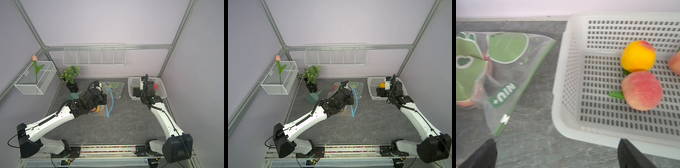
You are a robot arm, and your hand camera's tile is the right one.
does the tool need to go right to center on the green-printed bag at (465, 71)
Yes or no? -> No
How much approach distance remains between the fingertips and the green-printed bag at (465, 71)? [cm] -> Approximately 23.4 centimeters.
